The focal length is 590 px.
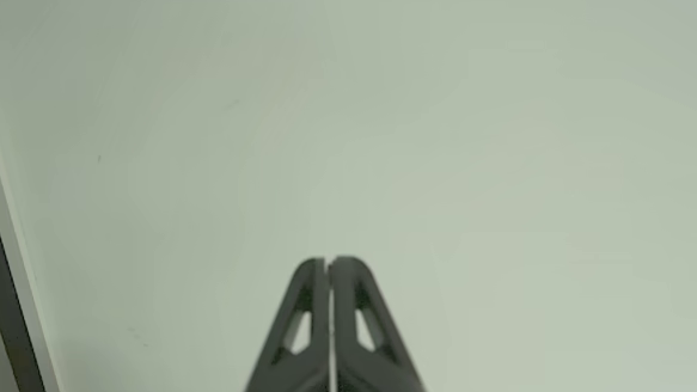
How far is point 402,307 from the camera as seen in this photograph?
0.832 meters

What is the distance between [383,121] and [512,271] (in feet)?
0.934

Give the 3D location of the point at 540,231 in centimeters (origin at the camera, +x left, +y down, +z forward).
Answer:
(-25.6, 4.8, 78.5)

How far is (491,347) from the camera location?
34.00 inches

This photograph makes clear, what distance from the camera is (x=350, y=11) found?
664 millimetres

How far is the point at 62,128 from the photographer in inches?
28.05

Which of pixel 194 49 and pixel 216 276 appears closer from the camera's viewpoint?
pixel 194 49

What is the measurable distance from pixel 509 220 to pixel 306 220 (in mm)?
268

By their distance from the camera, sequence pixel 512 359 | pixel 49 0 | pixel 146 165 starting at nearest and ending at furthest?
pixel 49 0 < pixel 146 165 < pixel 512 359

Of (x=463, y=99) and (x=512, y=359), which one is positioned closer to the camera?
(x=463, y=99)

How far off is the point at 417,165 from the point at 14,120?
20.00 inches

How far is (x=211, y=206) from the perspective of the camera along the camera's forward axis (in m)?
0.760

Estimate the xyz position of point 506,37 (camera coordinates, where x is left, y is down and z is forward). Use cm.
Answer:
(-17.9, -18.0, 68.1)

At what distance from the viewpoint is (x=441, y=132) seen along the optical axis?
726 mm

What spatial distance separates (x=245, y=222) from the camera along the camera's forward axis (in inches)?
30.39

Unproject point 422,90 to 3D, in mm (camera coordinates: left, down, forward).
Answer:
(-88, -125, 703)

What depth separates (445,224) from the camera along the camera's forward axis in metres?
0.778

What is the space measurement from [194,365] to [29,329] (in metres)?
0.248

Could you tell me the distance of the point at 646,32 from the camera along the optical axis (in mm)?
680

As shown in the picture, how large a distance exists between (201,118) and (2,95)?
0.805 ft

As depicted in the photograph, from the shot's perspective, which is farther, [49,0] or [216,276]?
[216,276]

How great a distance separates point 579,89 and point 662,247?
0.868ft

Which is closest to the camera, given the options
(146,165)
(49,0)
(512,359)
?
(49,0)
